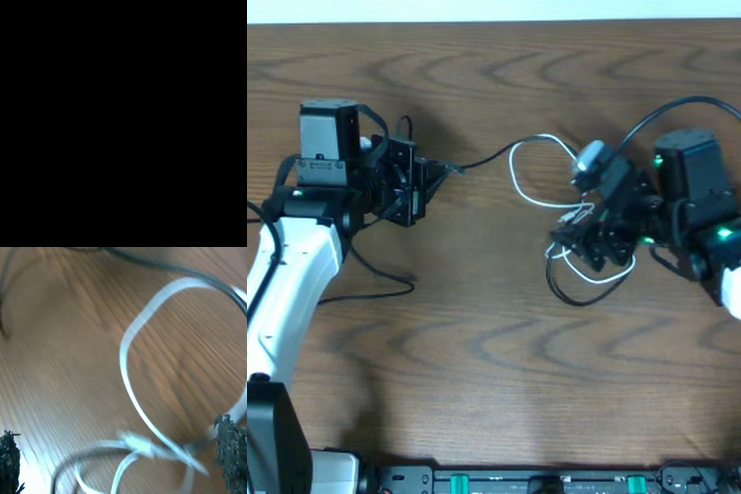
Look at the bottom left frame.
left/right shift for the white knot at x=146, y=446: Right: 0.039m.
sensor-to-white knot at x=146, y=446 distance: 0.240m.
